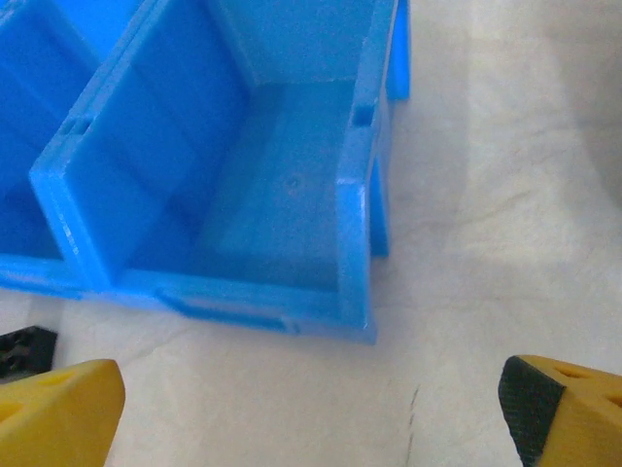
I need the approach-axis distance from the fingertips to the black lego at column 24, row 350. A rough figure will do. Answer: 12 centimeters
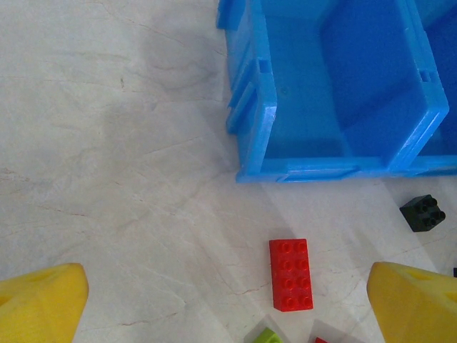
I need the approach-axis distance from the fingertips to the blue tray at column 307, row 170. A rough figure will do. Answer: 16 centimeters
